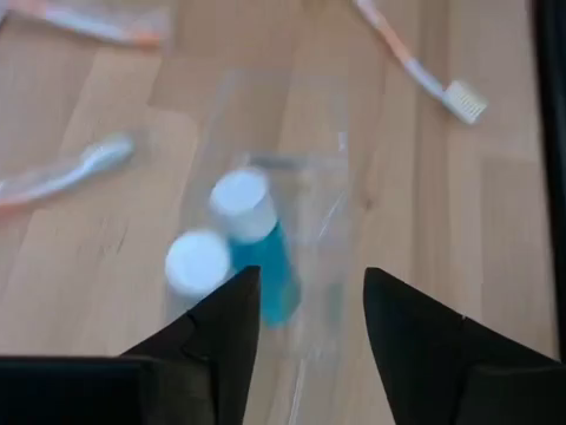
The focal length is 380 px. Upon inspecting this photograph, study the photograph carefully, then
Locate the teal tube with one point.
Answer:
[255, 255]

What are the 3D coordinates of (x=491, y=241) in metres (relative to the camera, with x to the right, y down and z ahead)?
(0.138, 0.019, 0.254)

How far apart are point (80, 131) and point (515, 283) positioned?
0.995 ft

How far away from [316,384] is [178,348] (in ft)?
0.579

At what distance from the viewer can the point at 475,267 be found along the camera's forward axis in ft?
0.809

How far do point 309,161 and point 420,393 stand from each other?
20.1 cm

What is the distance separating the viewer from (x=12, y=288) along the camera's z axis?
0.217 m

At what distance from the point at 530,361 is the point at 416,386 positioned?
0.022 m

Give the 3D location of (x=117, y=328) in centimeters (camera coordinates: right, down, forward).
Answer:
(-9.5, 6.7, 21.5)

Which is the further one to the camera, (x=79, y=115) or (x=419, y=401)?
(x=79, y=115)

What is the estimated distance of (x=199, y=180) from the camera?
0.819 feet

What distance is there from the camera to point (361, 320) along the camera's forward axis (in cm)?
22.9

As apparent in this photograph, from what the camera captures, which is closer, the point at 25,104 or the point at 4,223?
the point at 4,223

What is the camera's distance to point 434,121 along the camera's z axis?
0.923 ft

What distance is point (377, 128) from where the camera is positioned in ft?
0.901

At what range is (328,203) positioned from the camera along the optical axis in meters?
0.252

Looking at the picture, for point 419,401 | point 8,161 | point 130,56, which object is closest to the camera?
point 419,401

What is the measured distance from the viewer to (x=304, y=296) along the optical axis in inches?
9.07
